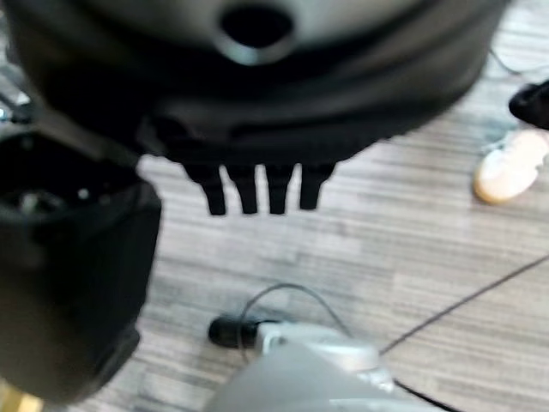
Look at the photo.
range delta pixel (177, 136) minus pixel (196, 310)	-19.8 inches.
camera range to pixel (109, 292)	3.3 inches.
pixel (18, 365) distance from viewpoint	3.2 inches.
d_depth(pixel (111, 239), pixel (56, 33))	1.3 inches.
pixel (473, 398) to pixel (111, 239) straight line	25.7 inches.
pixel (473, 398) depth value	18.2 inches.
